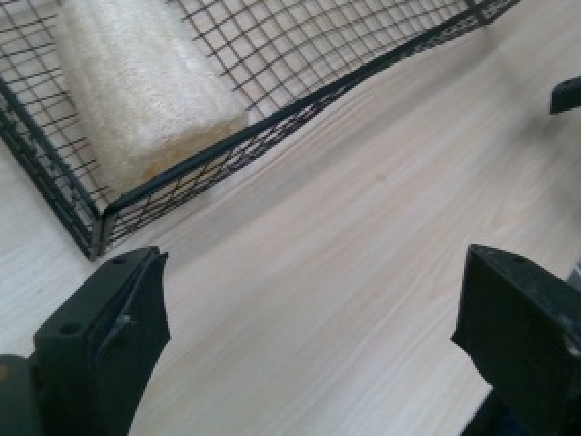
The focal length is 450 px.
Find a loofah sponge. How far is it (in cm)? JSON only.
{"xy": [156, 107], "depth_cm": 16.6}
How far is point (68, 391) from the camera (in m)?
0.067
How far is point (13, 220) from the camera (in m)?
0.198
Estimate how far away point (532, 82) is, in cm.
38.1
